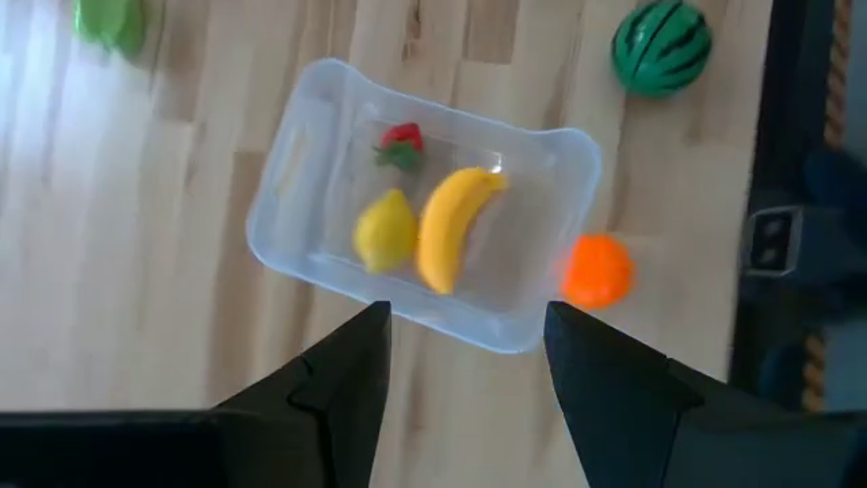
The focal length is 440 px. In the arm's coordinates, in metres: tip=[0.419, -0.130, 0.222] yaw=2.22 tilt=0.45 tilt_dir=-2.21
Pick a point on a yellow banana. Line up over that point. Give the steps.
Yellow banana: at (454, 225)
Where the gripper would land: (493, 298)
Error right in the picture: about -0.025 m
Error up in the picture: about 0.052 m
Picture right, in the arm's axes = (cos(yaw), sin(yaw)) = (cos(2.22), sin(2.22)) = (-0.605, 0.797)
Picture up, in the arm's axes = (-sin(yaw), cos(yaw)) = (-0.797, -0.605)
Move = error right * picture right + error up * picture up = -0.025 * (-0.605, 0.797) + 0.052 * (-0.797, -0.605) = (-0.026, -0.051) m
Goal = tip + move = (0.419, -0.130) + (-0.026, -0.051) = (0.393, -0.181) m
Length of the move = sqrt((-0.026)^2 + (-0.051)^2) = 0.057 m
Already lined up (within 0.02 m)? 0.057 >= 0.02, so no
